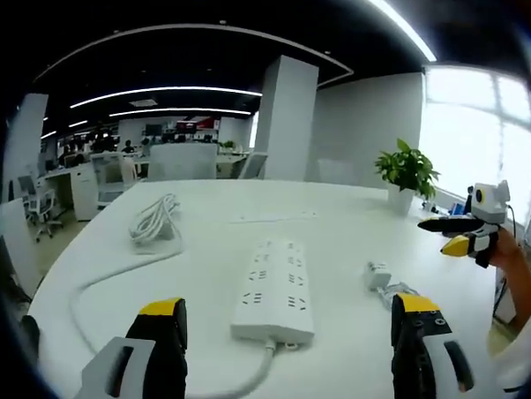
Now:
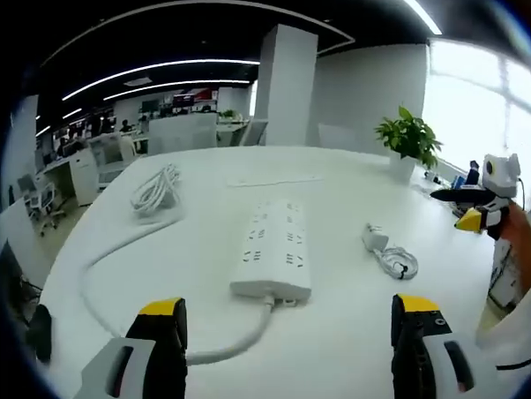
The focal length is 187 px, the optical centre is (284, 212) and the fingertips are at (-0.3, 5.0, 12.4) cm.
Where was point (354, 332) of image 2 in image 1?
[357, 373]
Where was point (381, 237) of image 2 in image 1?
[384, 275]
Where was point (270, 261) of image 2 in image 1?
[271, 304]
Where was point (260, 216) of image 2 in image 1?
[261, 256]
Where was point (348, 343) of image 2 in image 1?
[351, 385]
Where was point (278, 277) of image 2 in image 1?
[279, 321]
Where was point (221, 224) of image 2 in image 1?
[221, 262]
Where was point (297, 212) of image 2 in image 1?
[299, 252]
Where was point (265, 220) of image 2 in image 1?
[266, 260]
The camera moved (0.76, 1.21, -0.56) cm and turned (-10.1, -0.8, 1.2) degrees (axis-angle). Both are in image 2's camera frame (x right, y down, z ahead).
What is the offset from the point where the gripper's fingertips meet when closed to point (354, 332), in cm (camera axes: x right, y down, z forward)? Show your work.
In image 1: (357, 373)
Lens distortion: too large to triangulate
Depth ≈ 16.6 cm
Right of the camera ≈ 7.8 cm
Down from the camera ≈ 13.3 cm
Offset = (right, down, depth) - fingertips = (7.8, 13.3, 16.6) - (-0.3, 5.0, 12.4) = (8.1, 8.3, 4.2) cm
Between the fingers? no
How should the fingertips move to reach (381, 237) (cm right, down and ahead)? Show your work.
In image 1: (384, 275)
Lens distortion: too large to triangulate
Depth ≈ 27.6 cm
Right of the camera ≈ 16.0 cm
Down from the camera ≈ 4.2 cm
Offset = (right, down, depth) - fingertips = (16.0, 4.2, 27.6) - (-0.3, 5.0, 12.4) = (16.3, -0.8, 15.2) cm
Between the fingers? no
